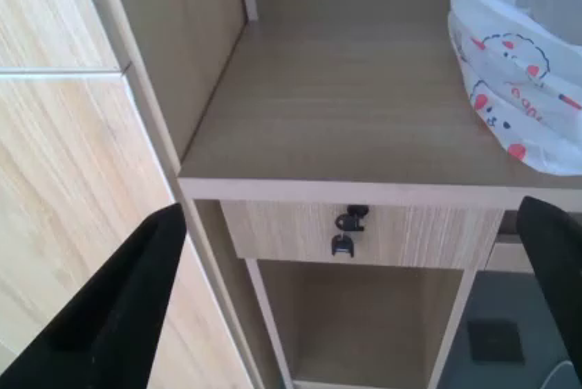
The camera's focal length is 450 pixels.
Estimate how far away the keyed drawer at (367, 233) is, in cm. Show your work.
True size ≈ 29.0 cm
Edge pixels: (228, 227), (494, 240)
Size in the image = √((494 - 228)² + (240 - 227)²) = 266 px
Distance from the camera = focal length × true size / size in the image = 450 × 29.0 / 266 = 49.1 cm
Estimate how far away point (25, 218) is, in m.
0.517
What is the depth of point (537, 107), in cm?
39.7
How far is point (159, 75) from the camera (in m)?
0.402
